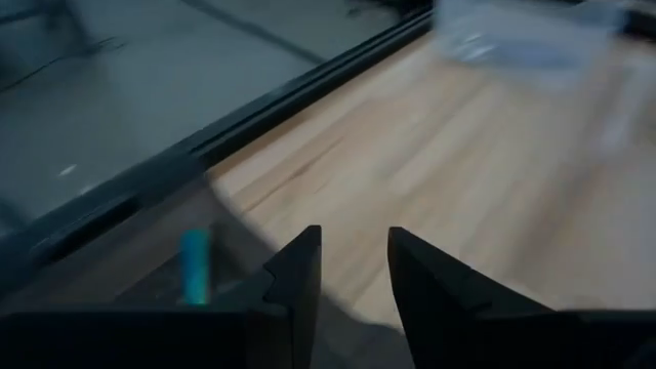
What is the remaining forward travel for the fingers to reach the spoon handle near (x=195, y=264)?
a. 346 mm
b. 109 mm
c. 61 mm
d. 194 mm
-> b. 109 mm
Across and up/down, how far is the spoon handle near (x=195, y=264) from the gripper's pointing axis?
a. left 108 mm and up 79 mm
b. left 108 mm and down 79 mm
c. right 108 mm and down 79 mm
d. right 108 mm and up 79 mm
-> b. left 108 mm and down 79 mm
